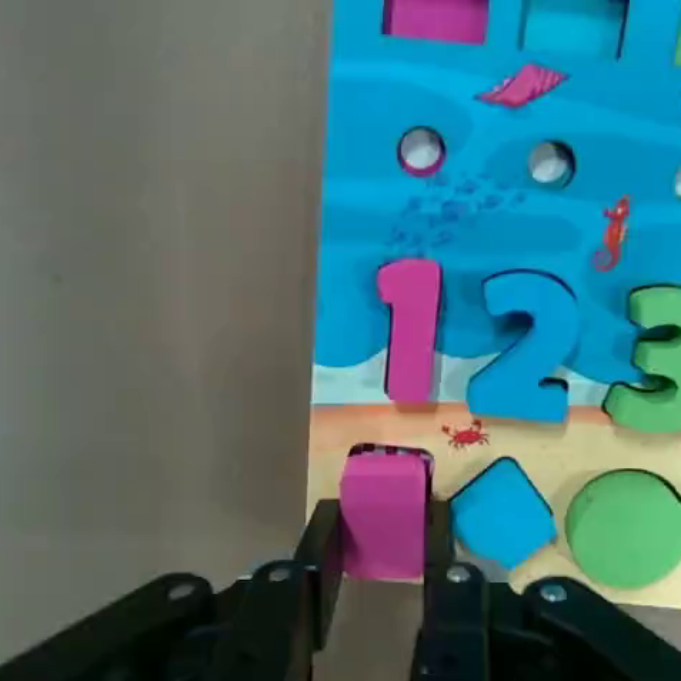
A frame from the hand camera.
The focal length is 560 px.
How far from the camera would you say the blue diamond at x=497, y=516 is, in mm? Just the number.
150

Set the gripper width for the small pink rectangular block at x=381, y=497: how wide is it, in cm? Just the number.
2.2

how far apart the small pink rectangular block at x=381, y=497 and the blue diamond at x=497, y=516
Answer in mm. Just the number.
33

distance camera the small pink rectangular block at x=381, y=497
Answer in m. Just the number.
0.142

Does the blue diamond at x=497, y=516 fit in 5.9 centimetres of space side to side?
yep

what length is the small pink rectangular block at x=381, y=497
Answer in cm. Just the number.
3.6

